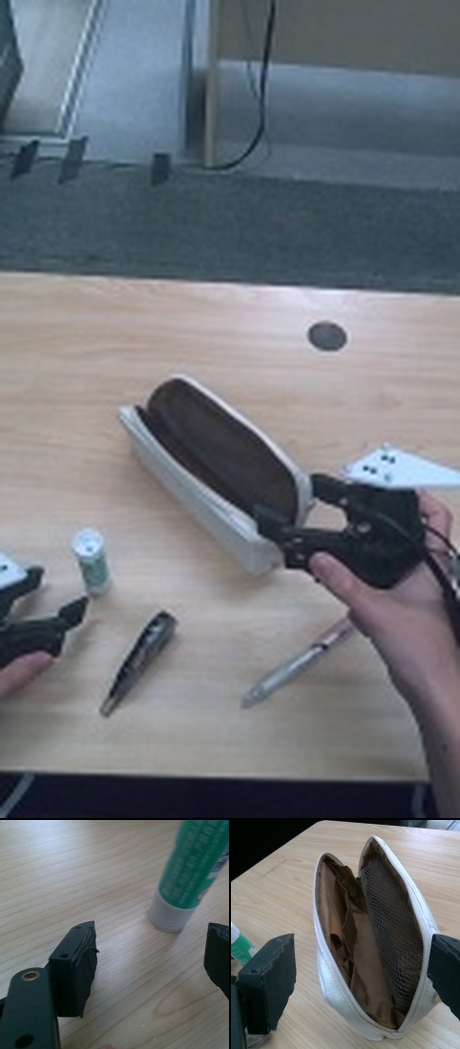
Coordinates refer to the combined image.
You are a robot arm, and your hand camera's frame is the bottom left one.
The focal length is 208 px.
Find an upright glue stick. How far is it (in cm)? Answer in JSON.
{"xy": [193, 865], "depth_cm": 8.7}
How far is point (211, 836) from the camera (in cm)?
7.6
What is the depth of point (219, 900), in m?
0.150
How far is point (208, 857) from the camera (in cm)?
8.2
